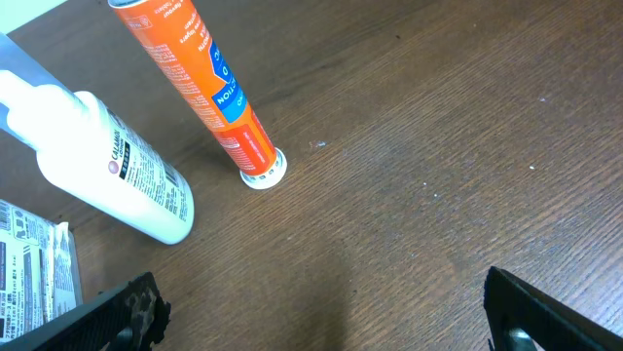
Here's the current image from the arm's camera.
[request] what depth is the orange tube at [203, 83] at
Answer in m. Answer in a sentence.
[reply] Its depth is about 0.147m.
[request] In three-dimensional space, how far apart are the point at [570, 80] and the orange tube at [203, 83] in m? Tell me briefly.
[reply] Around 0.239m, point to point.
[request] the white bottle at [107, 160] vs the point at [74, 34], which is further away
Answer in a sentence.
[reply] The point at [74, 34] sits farther back.
[request] which is nearer, the point at [255, 284] or the point at [209, 192]
Answer in a sentence.
[reply] The point at [255, 284] is the nearer one.
[request] From where this photo was taken, how far away is the point at [192, 185] in m? Tell me briefly.
[reply] 0.242m from the camera.
[request] What's the depth of the point at [570, 80] in this frame in m? Tell me briefly.
[reply] Looks like 0.214m.
[request] Kindly provide the distance between the white bottle at [107, 160] and the point at [192, 185]. Answer in m. Answer in a sentence.
[reply] They're about 0.090m apart.
[request] What's the range from the camera to the point at [324, 134] in m? Tell me briefly.
[reply] Depth: 0.238m.
